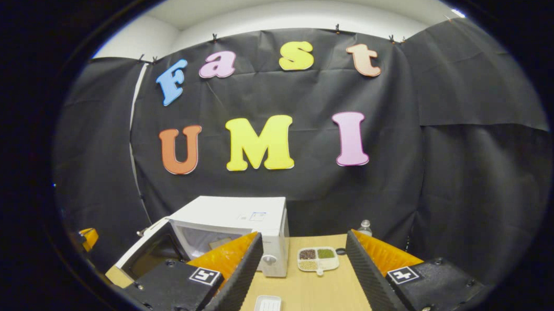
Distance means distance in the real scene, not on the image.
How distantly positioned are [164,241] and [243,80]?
0.933 m

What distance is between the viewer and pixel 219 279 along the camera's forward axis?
0.199ft

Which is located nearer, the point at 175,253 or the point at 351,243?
the point at 351,243

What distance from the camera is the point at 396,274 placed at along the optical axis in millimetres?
48

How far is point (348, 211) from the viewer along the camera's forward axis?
0.799 metres

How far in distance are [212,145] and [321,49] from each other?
88.8cm

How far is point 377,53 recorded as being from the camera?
71.9 cm

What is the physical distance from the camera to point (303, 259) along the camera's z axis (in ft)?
1.739

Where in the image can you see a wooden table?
[317,301]

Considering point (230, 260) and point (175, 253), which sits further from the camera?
point (175, 253)

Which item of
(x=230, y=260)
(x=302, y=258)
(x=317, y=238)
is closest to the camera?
(x=230, y=260)

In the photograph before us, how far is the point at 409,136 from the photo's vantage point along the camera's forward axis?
709 millimetres

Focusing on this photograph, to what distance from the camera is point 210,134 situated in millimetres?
864

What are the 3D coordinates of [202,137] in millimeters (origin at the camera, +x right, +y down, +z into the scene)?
(-413, -117, 866)

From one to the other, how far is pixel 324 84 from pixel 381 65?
16.07 inches

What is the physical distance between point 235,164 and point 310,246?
0.596 metres

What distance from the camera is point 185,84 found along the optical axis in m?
0.872

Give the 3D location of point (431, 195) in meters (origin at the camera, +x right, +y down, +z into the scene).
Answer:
(0.823, 0.227, 0.587)
